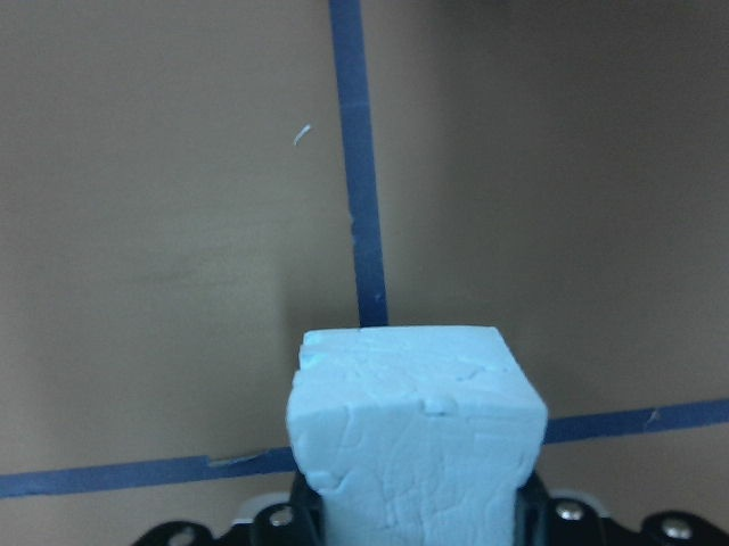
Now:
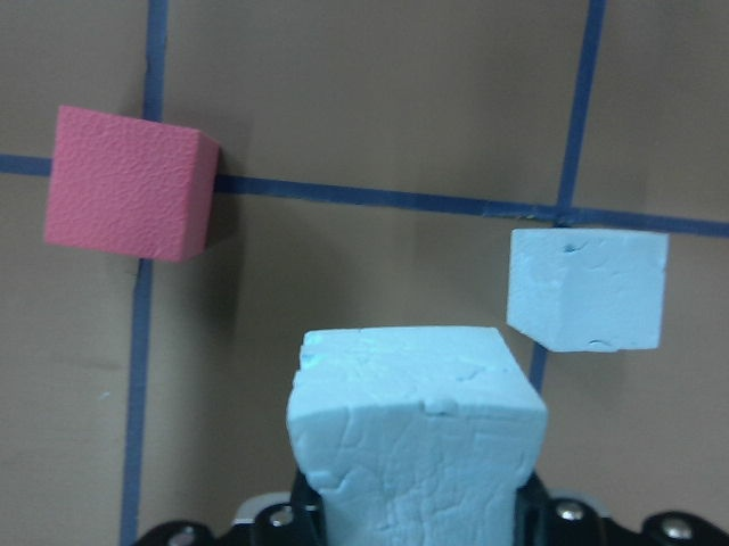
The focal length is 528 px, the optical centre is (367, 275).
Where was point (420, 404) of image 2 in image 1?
moved
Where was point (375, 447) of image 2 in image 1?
moved
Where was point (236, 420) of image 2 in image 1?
[518, 162]
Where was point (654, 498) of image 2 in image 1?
out of view
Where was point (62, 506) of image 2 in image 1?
[253, 348]
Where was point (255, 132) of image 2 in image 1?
out of view
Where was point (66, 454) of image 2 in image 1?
[247, 257]
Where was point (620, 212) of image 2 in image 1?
out of view
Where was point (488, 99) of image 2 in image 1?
out of view
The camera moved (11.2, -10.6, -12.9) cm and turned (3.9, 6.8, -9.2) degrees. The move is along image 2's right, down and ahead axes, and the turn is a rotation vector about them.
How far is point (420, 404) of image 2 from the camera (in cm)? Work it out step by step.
Same point in image 1: it moved, so can't triangulate
Depth ≈ 12.0 cm
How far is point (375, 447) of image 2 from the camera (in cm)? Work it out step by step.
Same point in image 1: it moved, so can't triangulate
Depth ≈ 12.1 cm
